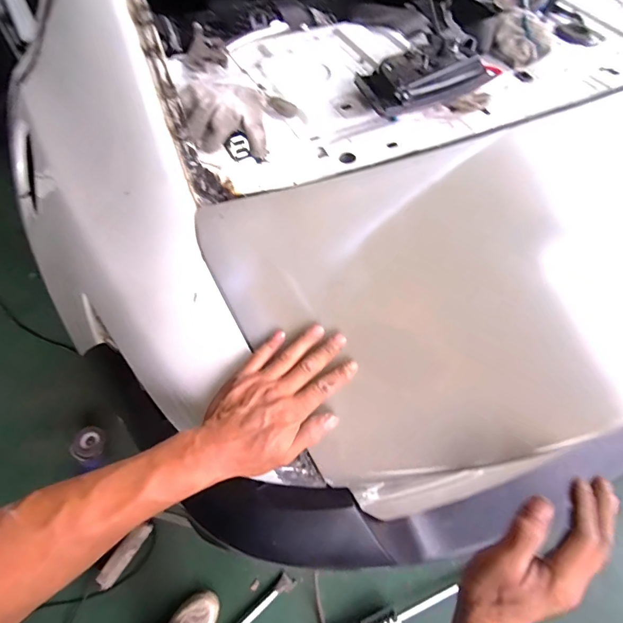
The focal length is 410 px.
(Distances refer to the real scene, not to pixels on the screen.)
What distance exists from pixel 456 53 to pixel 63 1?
1.929 ft

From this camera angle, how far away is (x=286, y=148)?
0.557 m

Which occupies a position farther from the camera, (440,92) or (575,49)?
(575,49)

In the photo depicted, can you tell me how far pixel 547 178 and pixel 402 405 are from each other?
13.94 inches

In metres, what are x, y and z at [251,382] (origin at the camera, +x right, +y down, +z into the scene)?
(-0.060, 0.071, 0.408)

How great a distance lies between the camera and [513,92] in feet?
2.272

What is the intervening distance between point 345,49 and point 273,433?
0.667 m

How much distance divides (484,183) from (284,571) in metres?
1.213

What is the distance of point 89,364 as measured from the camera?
61.05 inches

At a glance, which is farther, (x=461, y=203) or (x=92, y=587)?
(x=92, y=587)

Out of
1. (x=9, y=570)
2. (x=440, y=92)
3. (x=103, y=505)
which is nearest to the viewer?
(x=9, y=570)

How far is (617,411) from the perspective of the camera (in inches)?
17.72

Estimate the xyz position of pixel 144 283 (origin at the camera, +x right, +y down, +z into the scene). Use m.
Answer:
(-0.220, -0.037, 0.537)

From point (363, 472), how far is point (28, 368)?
163.7cm

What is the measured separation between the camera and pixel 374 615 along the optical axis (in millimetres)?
1138

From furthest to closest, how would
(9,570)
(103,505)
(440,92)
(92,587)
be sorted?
(92,587) > (440,92) > (103,505) > (9,570)

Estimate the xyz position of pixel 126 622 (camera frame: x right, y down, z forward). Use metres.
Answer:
(-0.519, 0.872, 1.143)

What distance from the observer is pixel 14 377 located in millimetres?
1577

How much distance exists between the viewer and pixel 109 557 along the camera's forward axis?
118.4 centimetres

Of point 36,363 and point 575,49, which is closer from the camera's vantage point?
point 575,49

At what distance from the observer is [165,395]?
1.600 feet

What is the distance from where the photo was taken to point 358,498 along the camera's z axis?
1.806ft

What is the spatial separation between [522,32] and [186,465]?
876mm
